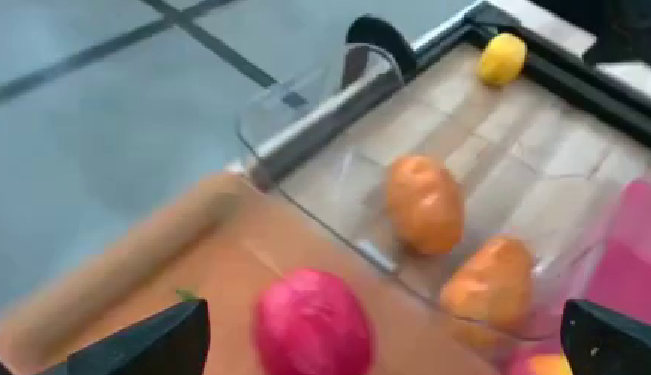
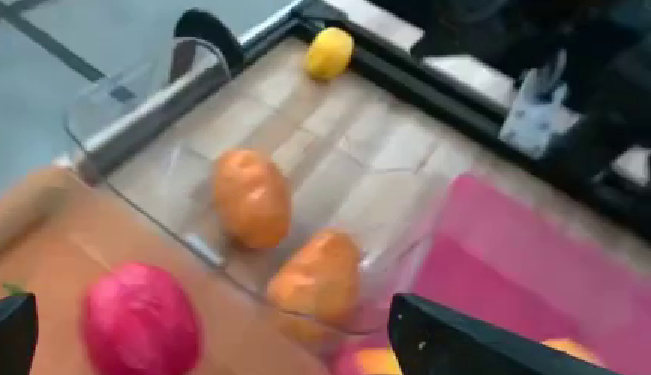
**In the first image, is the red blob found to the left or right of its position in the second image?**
right

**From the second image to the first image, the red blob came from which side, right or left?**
left

